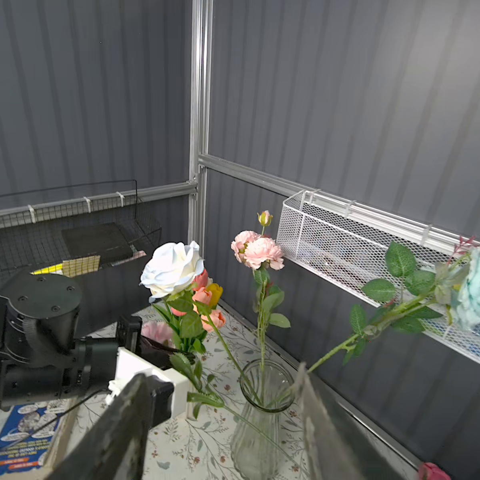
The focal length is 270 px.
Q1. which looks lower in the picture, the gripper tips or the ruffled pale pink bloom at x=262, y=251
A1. The gripper tips

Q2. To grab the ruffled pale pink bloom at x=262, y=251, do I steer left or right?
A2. Right

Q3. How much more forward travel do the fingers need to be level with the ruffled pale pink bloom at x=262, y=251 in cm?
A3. Around 37.4 centimeters

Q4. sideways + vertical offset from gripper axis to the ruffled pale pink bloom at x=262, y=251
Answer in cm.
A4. 5.9 centimeters to the right, 16.0 centimeters down

